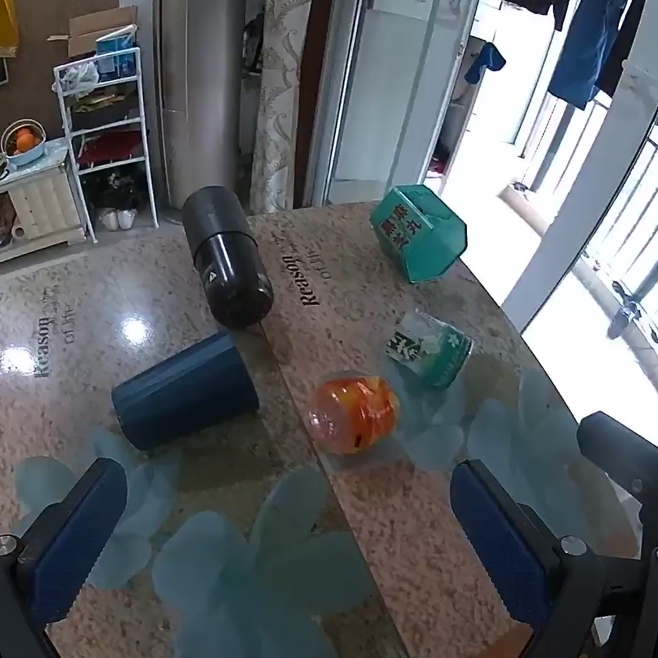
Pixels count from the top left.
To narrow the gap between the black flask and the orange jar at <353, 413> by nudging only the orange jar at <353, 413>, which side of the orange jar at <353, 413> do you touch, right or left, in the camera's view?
right
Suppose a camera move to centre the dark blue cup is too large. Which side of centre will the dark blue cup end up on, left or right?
right
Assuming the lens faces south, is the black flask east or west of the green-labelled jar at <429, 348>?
east
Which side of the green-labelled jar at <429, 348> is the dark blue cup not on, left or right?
right
